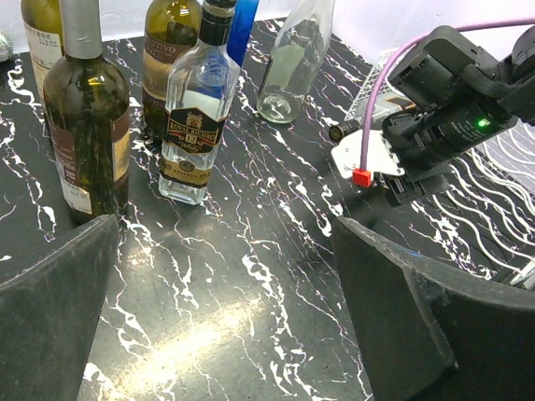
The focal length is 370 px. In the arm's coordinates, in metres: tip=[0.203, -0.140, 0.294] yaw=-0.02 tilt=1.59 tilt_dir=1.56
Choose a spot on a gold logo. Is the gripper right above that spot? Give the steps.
Gold logo: pixel (193, 120)
Where the gripper would land: (162, 382)
Gap right in the image ≈ -0.008 m, after correcting for the viewing angle (in raw pixels, the point is right of the landing spot)
Gap up in the image ≈ 0.213 m
Image right, in the arm's axes = (cos(yaw), sin(yaw)) = (cos(-0.02), sin(-0.02)) = (1.000, -0.020)
Image up, in the arm's axes = (-sin(yaw), cos(yaw)) = (0.020, 1.000)
Move = gap right × image right + gap up × image up = -0.008 × (1.000, -0.020) + 0.213 × (0.020, 1.000) = (-0.004, 0.213) m
Target = tip + move = (0.203, -0.140) + (-0.004, 0.213) = (0.199, 0.073) m
Distance to move = √((-0.004)² + 0.213²) = 0.213 m
Lined up (within 0.02 m)? 0.213 ≥ 0.02, so no
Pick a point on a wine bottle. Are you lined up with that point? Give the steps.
Wine bottle: pixel (173, 19)
Where the gripper would land: (162, 382)
Gap right in the image ≈ -0.048 m, after correcting for the viewing angle (in raw pixels, the point is right of the landing spot)
Gap up in the image ≈ 0.325 m
Image right, in the arm's axes = (cos(yaw), sin(yaw)) = (cos(-0.02), sin(-0.02)) = (1.000, -0.020)
Image up, in the arm's axes = (-sin(yaw), cos(yaw)) = (0.020, 1.000)
Move = gap right × image right + gap up × image up = -0.048 × (1.000, -0.020) + 0.325 × (0.020, 1.000) = (-0.042, 0.326) m
Target = tip + move = (0.203, -0.140) + (-0.042, 0.326) = (0.161, 0.186) m
Distance to move = √((-0.042)² + 0.326²) = 0.329 m
Lined up (within 0.02 m)? 0.329 ≥ 0.02, so no
